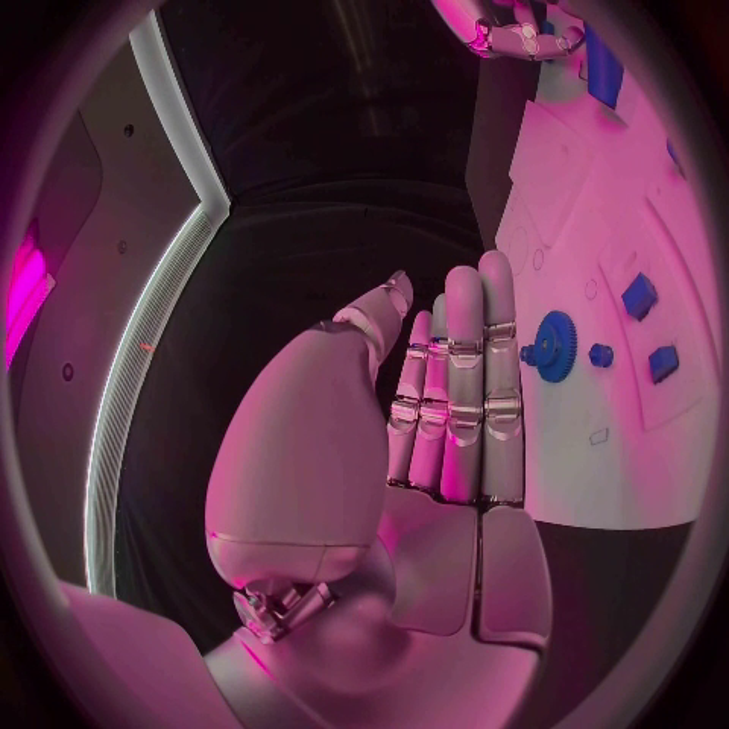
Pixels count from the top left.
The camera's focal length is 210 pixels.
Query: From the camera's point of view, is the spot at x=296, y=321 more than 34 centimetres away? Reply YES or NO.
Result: YES
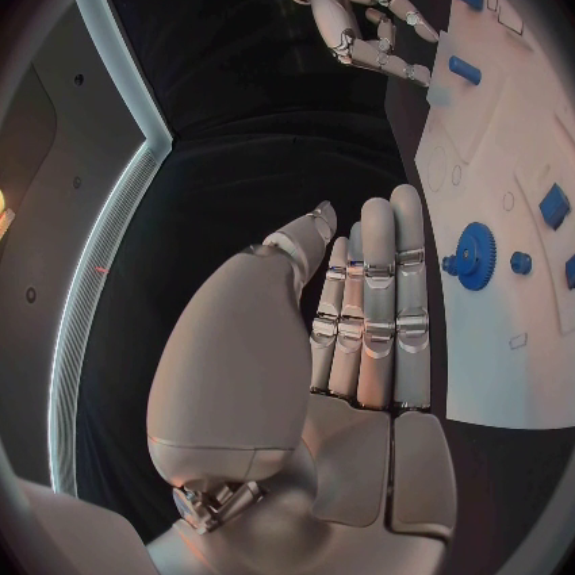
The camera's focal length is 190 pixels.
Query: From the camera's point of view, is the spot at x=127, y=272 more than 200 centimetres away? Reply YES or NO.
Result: NO
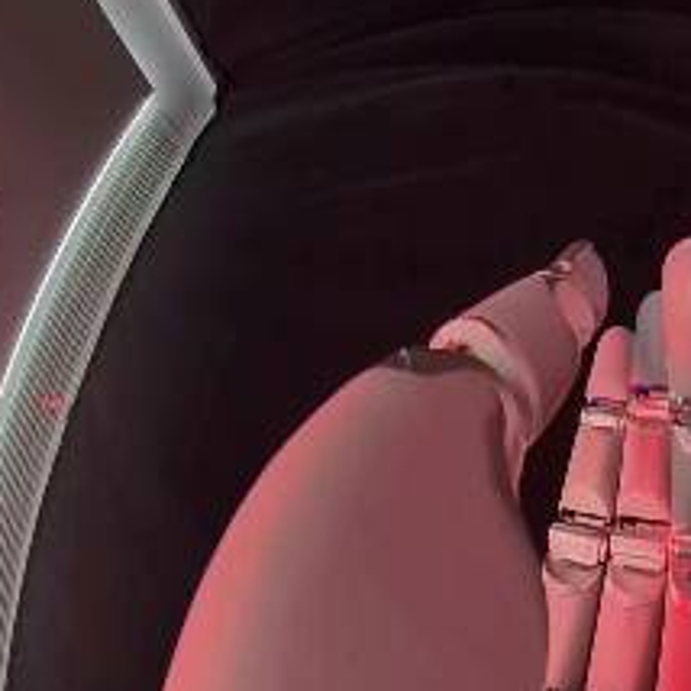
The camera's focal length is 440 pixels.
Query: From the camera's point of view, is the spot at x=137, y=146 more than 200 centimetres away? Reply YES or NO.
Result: NO
